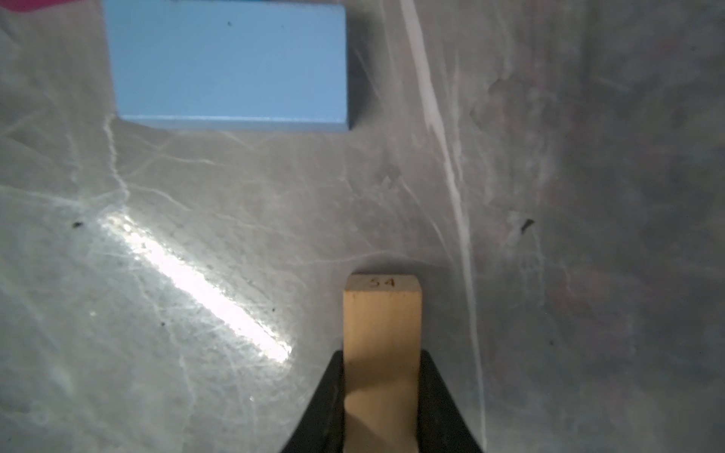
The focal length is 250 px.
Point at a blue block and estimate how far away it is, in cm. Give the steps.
Pixel: (222, 63)
Edge pixels: (111, 63), (346, 66)
Size in the image = sqrt((346 - 111)^2 + (66 - 63)^2) = 235 px
True size ≈ 6.1 cm
Distance = focal length * true size / size in the image = 250 * 6.1 / 235 = 6.5 cm
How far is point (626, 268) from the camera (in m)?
0.102
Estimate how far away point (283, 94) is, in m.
0.069
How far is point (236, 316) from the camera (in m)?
0.092
